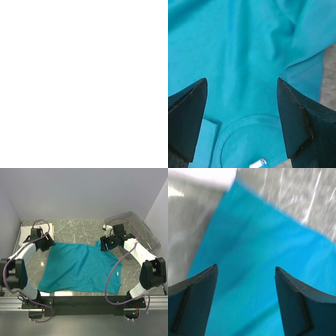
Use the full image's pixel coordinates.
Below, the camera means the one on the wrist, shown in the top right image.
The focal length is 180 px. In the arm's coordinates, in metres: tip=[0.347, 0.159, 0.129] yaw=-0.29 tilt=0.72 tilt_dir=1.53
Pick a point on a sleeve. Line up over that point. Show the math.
Sleeve: pixel (325, 3)
Going straight down, the gripper lands at: (261, 59)
Error right in the picture ≈ 0.080 m
Error up in the picture ≈ 0.075 m
Picture right, in the arm's axes = (cos(yaw), sin(yaw)) = (cos(-0.29), sin(-0.29)) = (0.958, -0.286)
Picture up, in the arm's axes = (-sin(yaw), cos(yaw)) = (0.286, 0.958)
Move = error right × picture right + error up × picture up = 0.080 × (0.958, -0.286) + 0.075 × (0.286, 0.958) = (0.098, 0.049) m
Target = tip + move = (0.347, 0.159) + (0.098, 0.049) = (0.445, 0.208) m
Length of the move = √(0.098² + 0.049²) = 0.110 m
Lined up to begin with (within 0.02 m)? 0.110 ≥ 0.02, so no
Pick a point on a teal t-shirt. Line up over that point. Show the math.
Teal t-shirt: pixel (212, 30)
Going straight down, the gripper lands at: (261, 59)
Error right in the picture ≈ -0.074 m
Error up in the picture ≈ 0.041 m
Picture right, in the arm's axes = (cos(yaw), sin(yaw)) = (cos(-0.29), sin(-0.29)) = (0.958, -0.286)
Picture up, in the arm's axes = (-sin(yaw), cos(yaw)) = (0.286, 0.958)
Move = error right × picture right + error up × picture up = -0.074 × (0.958, -0.286) + 0.041 × (0.286, 0.958) = (-0.059, 0.060) m
Target = tip + move = (0.347, 0.159) + (-0.059, 0.060) = (0.288, 0.219) m
Length of the move = √((-0.059)² + 0.060²) = 0.084 m
Lined up to begin with (within 0.02 m)? 0.084 ≥ 0.02, so no
